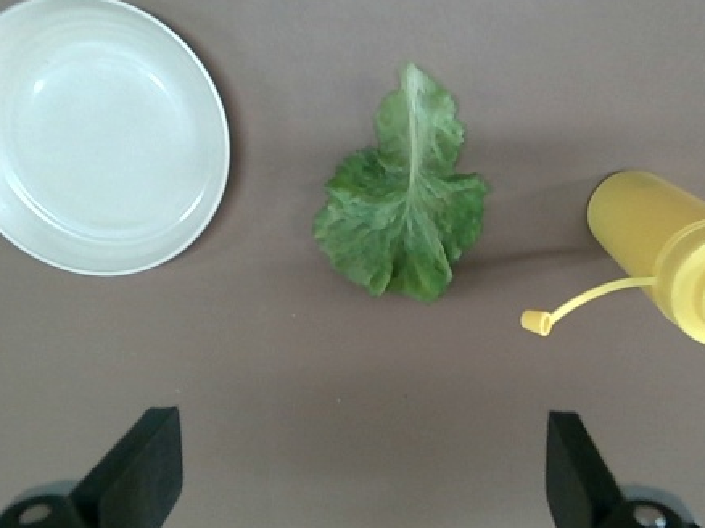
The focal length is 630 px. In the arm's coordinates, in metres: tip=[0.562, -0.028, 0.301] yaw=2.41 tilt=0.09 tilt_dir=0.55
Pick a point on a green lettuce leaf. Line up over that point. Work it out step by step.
Green lettuce leaf: at (401, 218)
Spot straight below the gripper: (402, 203)
Offset right in the image ≈ -0.001 m
Offset up in the image ≈ -0.011 m
Image right, in the arm's axes = (cos(yaw), sin(yaw)) = (cos(2.41), sin(2.41)) = (-0.744, 0.668)
Image up, in the arm's axes = (-sin(yaw), cos(yaw)) = (-0.668, -0.744)
Move = offset right * image right + offset up * image up = -0.001 * (-0.744, 0.668) + (-0.011) * (-0.668, -0.744) = (0.008, 0.008) m
Goal = tip + move = (0.562, -0.028) + (0.008, 0.008) = (0.570, -0.020) m
Length of the move = sqrt(0.008^2 + 0.008^2) = 0.011 m
Already lined up (within 0.02 m)? 0.011 < 0.02, so yes
